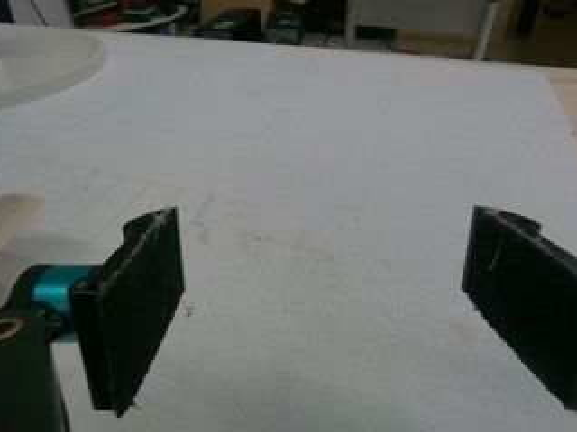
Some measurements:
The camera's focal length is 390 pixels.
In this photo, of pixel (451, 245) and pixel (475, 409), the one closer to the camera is pixel (475, 409).
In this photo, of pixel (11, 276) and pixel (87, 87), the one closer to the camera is pixel (11, 276).
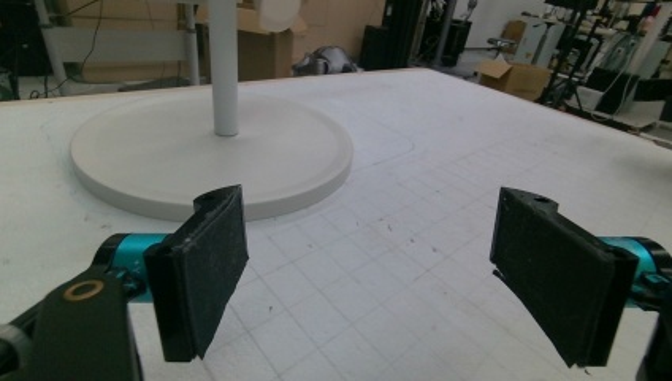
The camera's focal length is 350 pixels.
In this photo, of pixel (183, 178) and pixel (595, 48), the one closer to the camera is pixel (183, 178).
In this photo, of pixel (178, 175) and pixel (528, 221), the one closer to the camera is pixel (528, 221).
